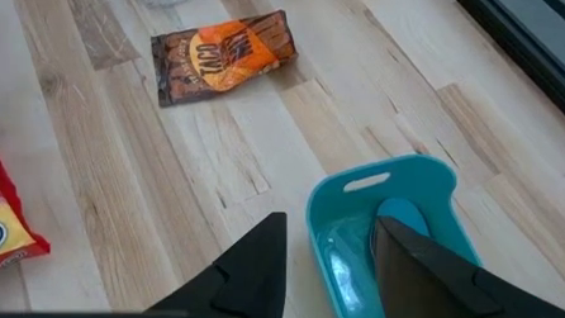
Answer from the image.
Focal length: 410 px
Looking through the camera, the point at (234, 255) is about 79 millimeters away.
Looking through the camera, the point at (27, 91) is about 341 millimeters away.
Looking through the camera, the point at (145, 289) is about 273 millimeters away.
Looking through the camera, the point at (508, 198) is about 322 millimeters away.
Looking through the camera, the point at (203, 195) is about 307 millimeters away.
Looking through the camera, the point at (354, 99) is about 358 millimeters away.
